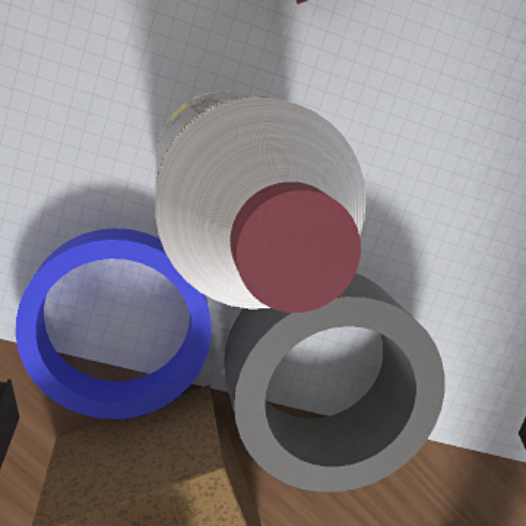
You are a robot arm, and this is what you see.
[INFO] fingertip closer (the bottle or the roll of tape at pixel (351, 431)): bottle
[INFO] the roll of tape at pixel (89, 387) L/R of the jaws: left
[INFO] the box at pixel (149, 471) separation from fingertips (cm): 18
[INFO] the spot at pixel (92, 86) lateral offset from the fingertips (cm; use signs: + is left): +8
[INFO] gap fingertips the spot at pixel (513, 116) (cm): 26
[INFO] the spot at pixel (462, 475) horizontal offset from tool tip (cm; count left as positive): -13
[INFO] the roll of tape at pixel (89, 387) range from camera (cm): 33
